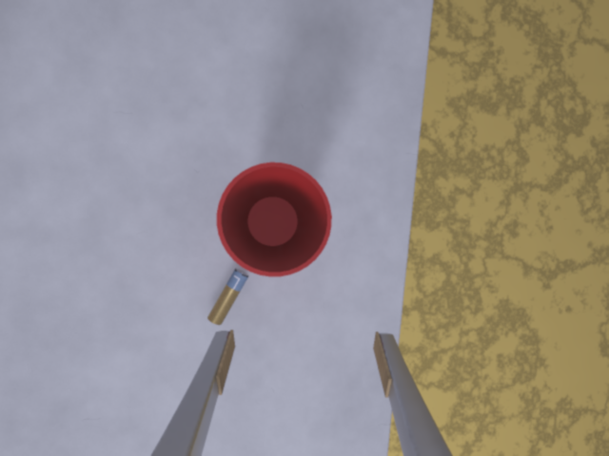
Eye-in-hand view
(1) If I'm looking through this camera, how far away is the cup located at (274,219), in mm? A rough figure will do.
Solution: 272 mm
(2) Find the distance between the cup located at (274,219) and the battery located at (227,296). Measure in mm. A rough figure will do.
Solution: 80 mm
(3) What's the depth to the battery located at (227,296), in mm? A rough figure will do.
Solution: 258 mm
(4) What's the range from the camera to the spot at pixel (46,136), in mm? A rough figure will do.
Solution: 251 mm
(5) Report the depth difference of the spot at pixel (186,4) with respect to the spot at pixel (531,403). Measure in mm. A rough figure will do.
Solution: -900 mm
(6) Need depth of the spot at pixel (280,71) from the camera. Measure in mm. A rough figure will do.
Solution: 276 mm
